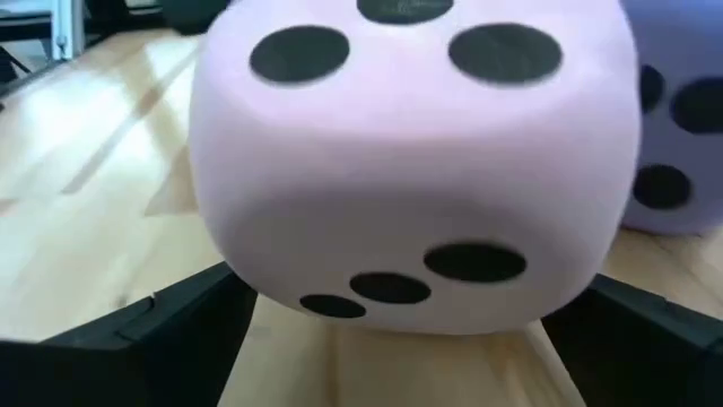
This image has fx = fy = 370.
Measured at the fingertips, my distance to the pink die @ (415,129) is 65 millimetres.
